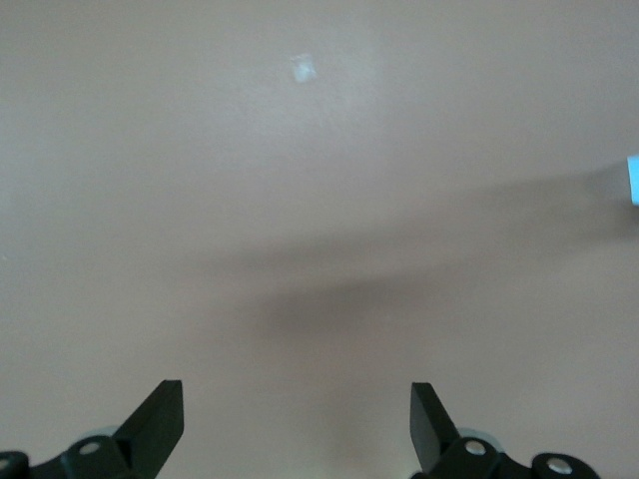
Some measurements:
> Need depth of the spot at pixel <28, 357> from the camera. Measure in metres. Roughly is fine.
~0.56 m
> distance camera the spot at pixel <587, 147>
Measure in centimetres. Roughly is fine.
~49 cm
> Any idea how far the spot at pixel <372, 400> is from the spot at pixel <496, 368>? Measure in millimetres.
~186 mm
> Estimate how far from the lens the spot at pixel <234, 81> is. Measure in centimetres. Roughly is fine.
~47 cm
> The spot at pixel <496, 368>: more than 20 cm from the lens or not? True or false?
true
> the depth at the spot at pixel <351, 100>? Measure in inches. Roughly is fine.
~19 in
